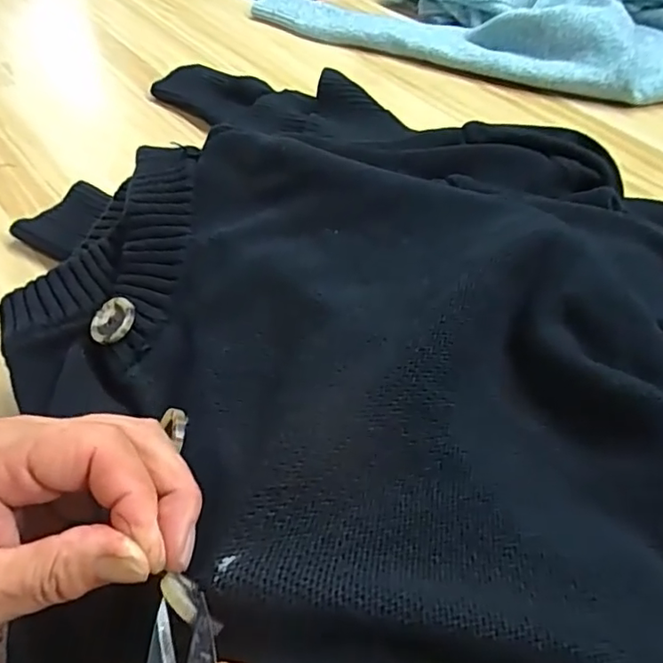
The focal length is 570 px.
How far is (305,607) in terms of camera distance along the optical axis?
0.622 ft

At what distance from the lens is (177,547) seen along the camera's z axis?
199mm

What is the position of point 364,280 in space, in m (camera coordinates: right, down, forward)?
(0.017, -0.026, 0.289)

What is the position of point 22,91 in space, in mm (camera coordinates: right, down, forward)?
(-345, -268, 617)

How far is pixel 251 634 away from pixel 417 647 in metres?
0.054

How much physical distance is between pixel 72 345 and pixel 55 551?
0.152 meters

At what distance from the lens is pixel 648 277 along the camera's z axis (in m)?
0.310

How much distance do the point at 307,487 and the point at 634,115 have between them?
647 millimetres

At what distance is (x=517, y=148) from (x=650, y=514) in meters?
0.290

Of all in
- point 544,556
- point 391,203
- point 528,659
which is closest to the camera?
point 528,659

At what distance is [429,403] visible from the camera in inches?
9.21

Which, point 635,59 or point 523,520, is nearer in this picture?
point 523,520

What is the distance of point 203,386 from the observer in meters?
0.265

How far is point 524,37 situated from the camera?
68.9cm

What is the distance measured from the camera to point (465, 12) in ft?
2.525

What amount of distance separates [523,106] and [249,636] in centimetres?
64.9

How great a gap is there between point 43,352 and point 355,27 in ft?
2.024

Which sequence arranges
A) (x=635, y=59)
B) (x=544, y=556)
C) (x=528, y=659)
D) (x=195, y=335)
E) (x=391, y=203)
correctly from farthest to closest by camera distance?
(x=635, y=59) → (x=391, y=203) → (x=195, y=335) → (x=544, y=556) → (x=528, y=659)

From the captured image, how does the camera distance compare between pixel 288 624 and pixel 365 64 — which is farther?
pixel 365 64

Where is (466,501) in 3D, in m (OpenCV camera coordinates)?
(0.051, 0.064, 0.220)

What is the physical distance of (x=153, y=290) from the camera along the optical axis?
12.32 inches

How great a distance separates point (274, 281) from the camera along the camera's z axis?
0.292 metres
